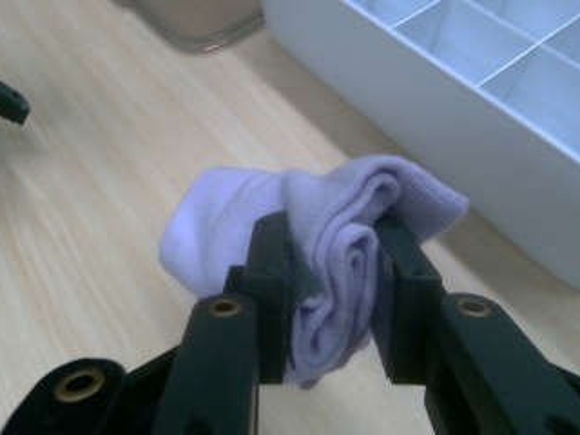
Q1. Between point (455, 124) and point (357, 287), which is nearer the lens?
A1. Point (357, 287) is nearer.

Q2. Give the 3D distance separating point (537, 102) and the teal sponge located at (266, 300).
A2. I can't find the teal sponge in this picture.

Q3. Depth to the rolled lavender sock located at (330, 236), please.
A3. Its depth is about 89 mm.

